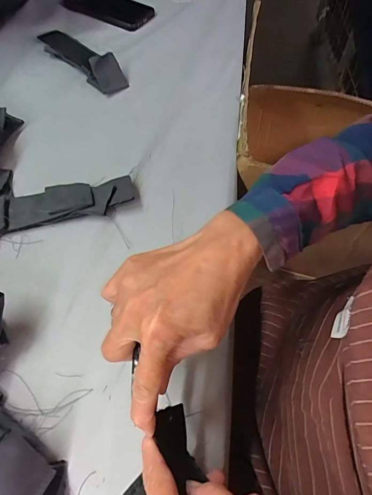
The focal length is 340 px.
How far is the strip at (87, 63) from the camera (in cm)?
53.8
